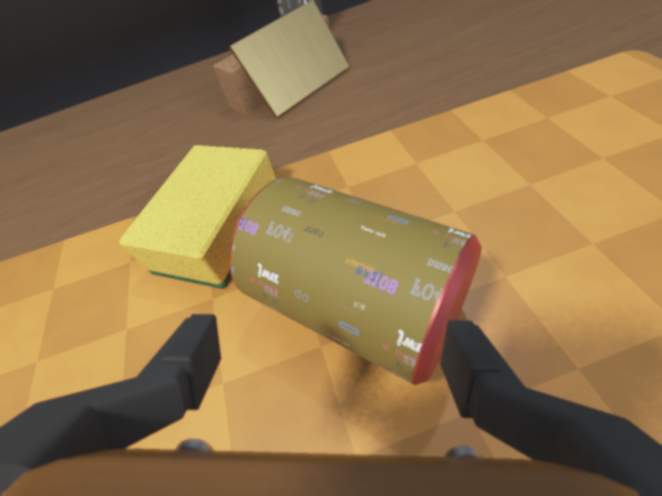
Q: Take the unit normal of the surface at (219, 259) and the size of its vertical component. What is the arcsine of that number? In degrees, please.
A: 0
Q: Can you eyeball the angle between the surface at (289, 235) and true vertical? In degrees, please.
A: 67
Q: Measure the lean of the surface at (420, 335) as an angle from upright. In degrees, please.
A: 43
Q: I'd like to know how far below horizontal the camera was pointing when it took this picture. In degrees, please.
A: 52
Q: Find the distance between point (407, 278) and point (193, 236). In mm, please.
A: 140
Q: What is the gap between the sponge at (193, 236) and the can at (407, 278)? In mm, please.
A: 30
